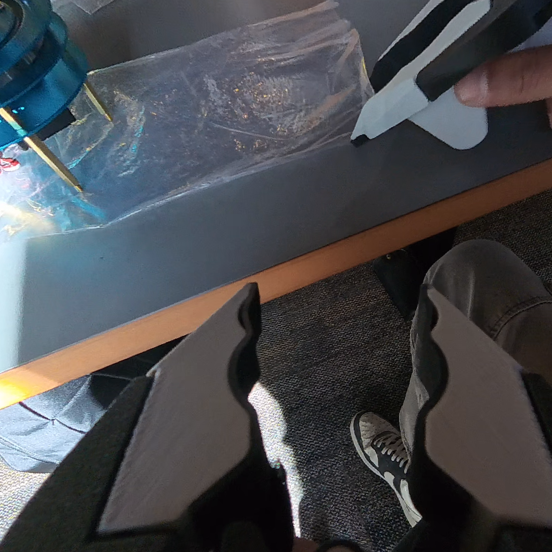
Q: I'd like the distance from the camera to the surface at (289, 415).
A: 91.3 cm
Q: Camera-to-surface at (38, 414) range?
A: 64.9 cm
Q: Guess how far the surface at (457, 146) is from the lens.
A: 22.0 cm
